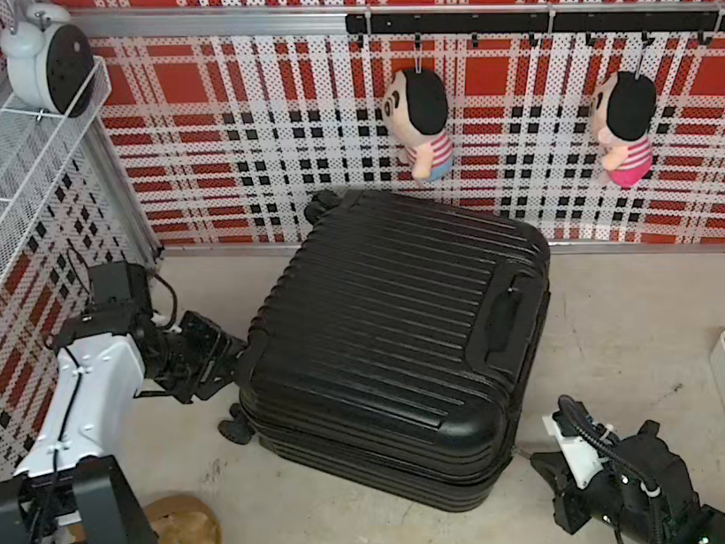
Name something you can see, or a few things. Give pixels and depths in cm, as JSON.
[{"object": "white alarm clock", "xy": [50, 59], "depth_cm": 79.5}]
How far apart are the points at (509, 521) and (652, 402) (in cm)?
30.8
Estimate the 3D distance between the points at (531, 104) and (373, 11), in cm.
30.0
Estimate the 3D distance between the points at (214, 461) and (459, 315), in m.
0.431
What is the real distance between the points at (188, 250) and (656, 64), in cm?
91.2
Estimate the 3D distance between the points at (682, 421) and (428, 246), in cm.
47.8
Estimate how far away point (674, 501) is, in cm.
62.8
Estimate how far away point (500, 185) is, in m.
1.202
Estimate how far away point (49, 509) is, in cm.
47.9
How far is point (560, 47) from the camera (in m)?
0.981
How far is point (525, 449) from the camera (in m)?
0.840
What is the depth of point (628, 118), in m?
0.975
